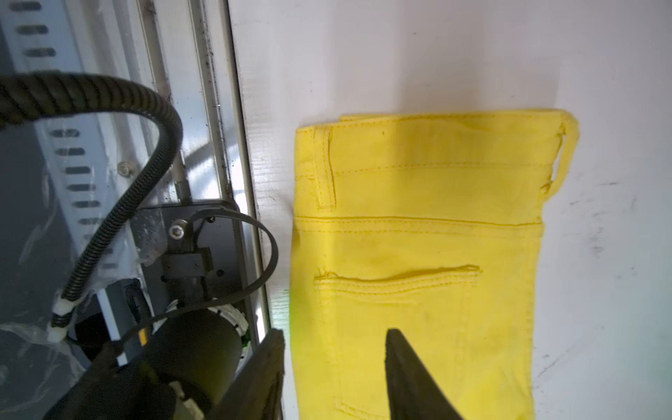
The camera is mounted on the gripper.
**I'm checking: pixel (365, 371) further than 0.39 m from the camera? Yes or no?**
No.

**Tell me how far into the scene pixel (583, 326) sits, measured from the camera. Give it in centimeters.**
The depth is 22.8 cm.

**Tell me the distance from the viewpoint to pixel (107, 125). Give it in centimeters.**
The camera is 15.2 cm from pixel (107, 125).

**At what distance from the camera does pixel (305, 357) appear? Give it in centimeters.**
19.8 cm or so.

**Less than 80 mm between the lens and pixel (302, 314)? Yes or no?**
No.

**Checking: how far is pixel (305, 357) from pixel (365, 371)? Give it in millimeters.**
~53 mm

